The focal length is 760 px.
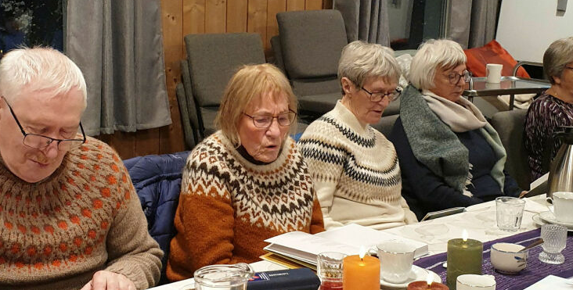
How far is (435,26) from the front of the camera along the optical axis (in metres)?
6.09

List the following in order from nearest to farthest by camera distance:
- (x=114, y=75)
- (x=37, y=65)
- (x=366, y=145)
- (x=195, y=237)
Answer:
(x=37, y=65) < (x=195, y=237) < (x=366, y=145) < (x=114, y=75)

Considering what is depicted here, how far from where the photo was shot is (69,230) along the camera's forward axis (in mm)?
1716

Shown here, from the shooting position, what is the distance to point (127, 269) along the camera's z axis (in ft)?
5.71

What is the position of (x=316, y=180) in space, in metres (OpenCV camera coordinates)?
(0.10, 0.12, 2.53)

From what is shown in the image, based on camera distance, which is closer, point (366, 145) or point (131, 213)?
point (131, 213)

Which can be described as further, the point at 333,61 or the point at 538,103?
the point at 333,61

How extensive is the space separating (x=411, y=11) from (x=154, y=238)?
4.18 metres

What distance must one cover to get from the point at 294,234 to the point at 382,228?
0.68m

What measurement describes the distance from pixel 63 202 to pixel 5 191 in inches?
5.4

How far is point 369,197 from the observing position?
2.62m

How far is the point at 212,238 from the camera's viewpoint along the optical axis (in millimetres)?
2047

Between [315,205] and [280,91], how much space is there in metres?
0.38

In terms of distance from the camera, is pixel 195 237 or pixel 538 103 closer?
pixel 195 237

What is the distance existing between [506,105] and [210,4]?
2.31 metres

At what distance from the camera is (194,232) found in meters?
2.07

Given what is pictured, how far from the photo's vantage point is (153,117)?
4243 mm

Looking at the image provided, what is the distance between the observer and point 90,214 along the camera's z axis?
69.3 inches

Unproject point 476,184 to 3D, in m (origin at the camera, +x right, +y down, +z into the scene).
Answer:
(0.78, 0.16, 3.16)

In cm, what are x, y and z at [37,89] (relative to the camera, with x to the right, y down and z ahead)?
(-53, -12, 161)

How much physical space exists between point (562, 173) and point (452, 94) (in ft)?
2.53

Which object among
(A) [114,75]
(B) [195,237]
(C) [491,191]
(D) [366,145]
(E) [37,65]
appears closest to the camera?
(E) [37,65]

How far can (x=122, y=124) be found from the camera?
4121 mm
